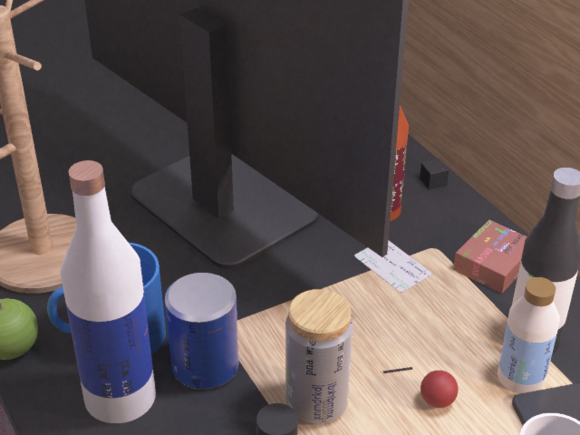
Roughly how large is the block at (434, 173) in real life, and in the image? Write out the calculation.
True size ≈ 4.0 cm
Edges: (419, 177), (448, 170)
Apparent size = sqrt((448 - 419)^2 + (177 - 170)^2) = 30 px
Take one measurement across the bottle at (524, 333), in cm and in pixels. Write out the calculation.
True size ≈ 5.0 cm
Edges: (506, 330), (555, 340)
Apparent size = sqrt((555 - 506)^2 + (340 - 330)^2) = 50 px
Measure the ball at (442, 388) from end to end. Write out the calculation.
True size ≈ 3.8 cm
Edges: (420, 388), (458, 388)
Apparent size = 458 - 420 = 38 px
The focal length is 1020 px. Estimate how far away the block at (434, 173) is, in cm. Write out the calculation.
Depth = focal length * true size / apparent size = 1020 * 4.0 / 30 = 136.0 cm
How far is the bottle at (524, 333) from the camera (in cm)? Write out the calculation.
Depth = focal length * true size / apparent size = 1020 * 5.0 / 50 = 102.0 cm
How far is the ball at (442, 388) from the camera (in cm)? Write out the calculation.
Depth = focal length * true size / apparent size = 1020 * 3.8 / 38 = 102.0 cm
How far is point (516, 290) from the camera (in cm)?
111.7
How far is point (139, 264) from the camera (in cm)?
97.9
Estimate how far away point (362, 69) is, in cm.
101.1
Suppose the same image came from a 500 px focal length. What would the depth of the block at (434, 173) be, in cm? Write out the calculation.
Depth = focal length * true size / apparent size = 500 * 4.0 / 30 = 66.7 cm
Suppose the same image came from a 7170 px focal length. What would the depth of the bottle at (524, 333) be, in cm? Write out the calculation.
Depth = focal length * true size / apparent size = 7170 * 5.0 / 50 = 717.0 cm
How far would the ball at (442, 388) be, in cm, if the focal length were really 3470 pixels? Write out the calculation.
Depth = focal length * true size / apparent size = 3470 * 3.8 / 38 = 347.0 cm
